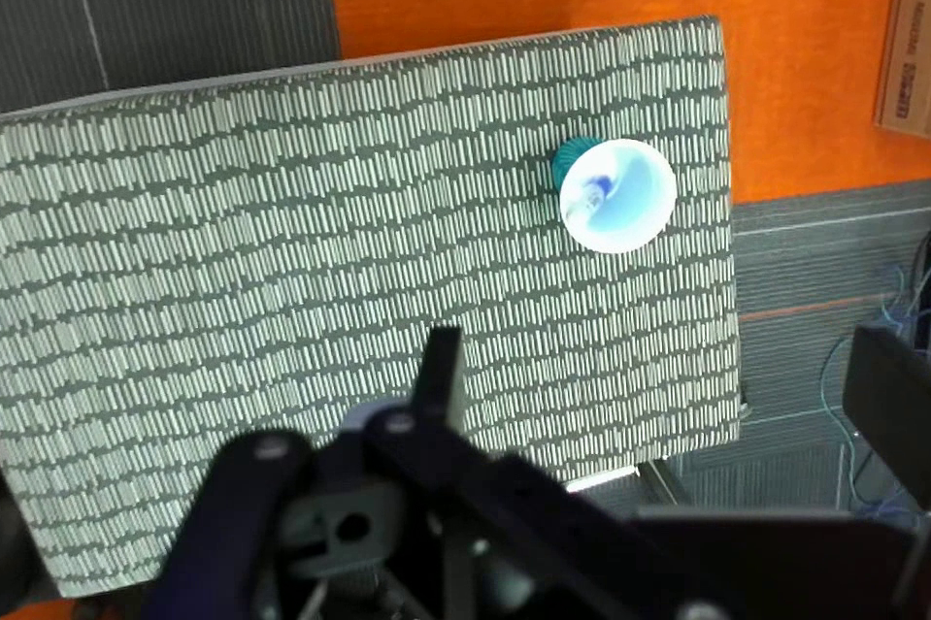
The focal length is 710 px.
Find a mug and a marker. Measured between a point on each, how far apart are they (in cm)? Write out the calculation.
Mug: at (645, 204), depth ≈ 60.3 cm
Marker: at (588, 199), depth ≈ 62.3 cm
Offset in the image plane ≈ 4.6 cm
Depth offset = 62.3 − 60.3 = 2.0 cm
Distance = √(offset in the image plane² + depth offset²) = √(4.6² + 2.0²) = 5.0 cm
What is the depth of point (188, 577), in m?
0.08
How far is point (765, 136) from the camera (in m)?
1.24
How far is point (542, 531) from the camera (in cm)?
8.4
